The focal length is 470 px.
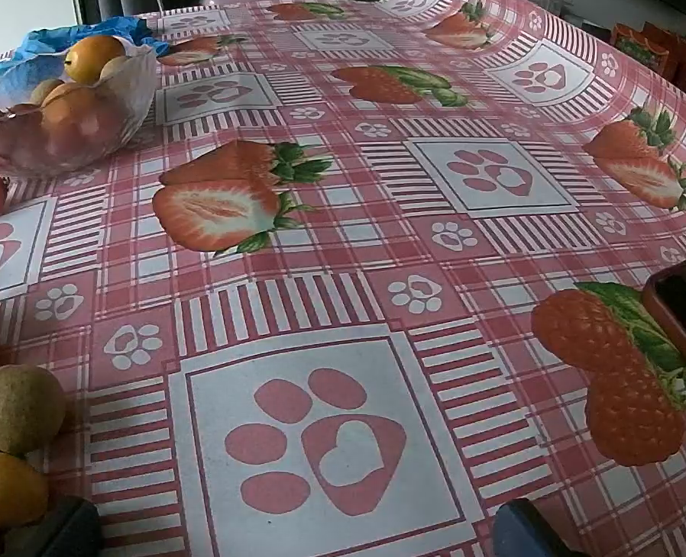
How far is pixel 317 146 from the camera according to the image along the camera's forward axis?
23.6 cm

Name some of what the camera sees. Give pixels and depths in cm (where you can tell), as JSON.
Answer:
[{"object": "brownish-green round fruit", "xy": [20, 408], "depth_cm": 9.7}, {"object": "glass bowl", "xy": [52, 122]}, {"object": "blue cloth", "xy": [77, 37]}, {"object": "strawberry-print tablecloth", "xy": [352, 210], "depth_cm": 19.7}]

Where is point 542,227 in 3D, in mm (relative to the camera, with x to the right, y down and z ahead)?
(92, -26, 205)

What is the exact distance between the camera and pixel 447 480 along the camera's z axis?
0.115m

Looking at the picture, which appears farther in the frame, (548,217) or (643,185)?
(643,185)

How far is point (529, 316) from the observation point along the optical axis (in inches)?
6.38

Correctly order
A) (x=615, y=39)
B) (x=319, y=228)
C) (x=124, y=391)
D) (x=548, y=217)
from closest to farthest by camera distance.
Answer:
1. (x=124, y=391)
2. (x=319, y=228)
3. (x=548, y=217)
4. (x=615, y=39)

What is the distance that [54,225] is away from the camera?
183 millimetres

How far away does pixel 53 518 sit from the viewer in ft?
0.257

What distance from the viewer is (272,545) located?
3.86 inches

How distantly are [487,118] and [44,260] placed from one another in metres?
0.265

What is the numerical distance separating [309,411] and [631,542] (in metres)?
0.105

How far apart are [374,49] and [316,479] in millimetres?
370

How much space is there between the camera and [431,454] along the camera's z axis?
120 millimetres

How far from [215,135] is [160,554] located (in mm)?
207

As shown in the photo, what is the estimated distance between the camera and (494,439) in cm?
12.5

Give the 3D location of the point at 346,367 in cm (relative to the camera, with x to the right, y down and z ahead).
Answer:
(0.1, 2.6, 13.8)

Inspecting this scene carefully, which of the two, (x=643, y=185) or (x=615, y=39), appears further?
(x=615, y=39)
